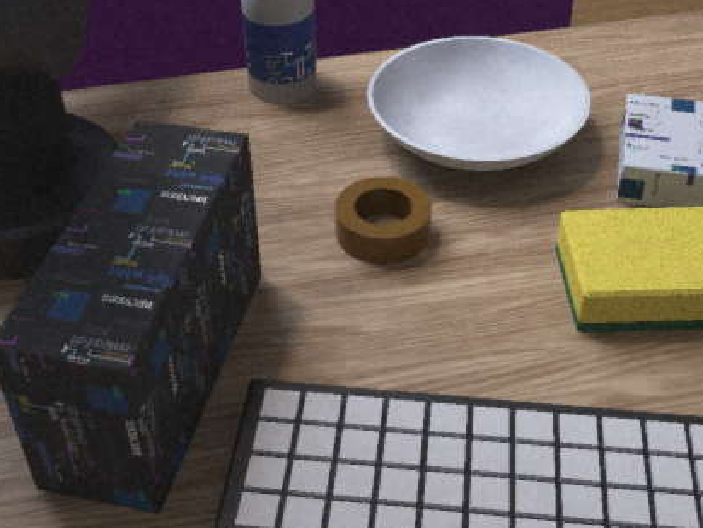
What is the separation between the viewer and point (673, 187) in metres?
0.593

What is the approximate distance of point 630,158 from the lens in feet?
1.955

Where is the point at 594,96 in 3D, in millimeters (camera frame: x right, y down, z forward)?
(158, -109, 689)

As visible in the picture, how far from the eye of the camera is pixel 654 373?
0.514 m

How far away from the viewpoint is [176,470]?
1.543ft

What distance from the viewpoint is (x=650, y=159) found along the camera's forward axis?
1.951 feet

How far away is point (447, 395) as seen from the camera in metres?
0.487

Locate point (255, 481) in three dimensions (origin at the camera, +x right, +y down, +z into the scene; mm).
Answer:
(-41, 92, 449)

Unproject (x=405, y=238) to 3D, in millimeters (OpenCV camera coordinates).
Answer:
(29, -14, 563)

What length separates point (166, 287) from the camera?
0.426 m

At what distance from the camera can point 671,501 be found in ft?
1.444

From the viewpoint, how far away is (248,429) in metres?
0.473
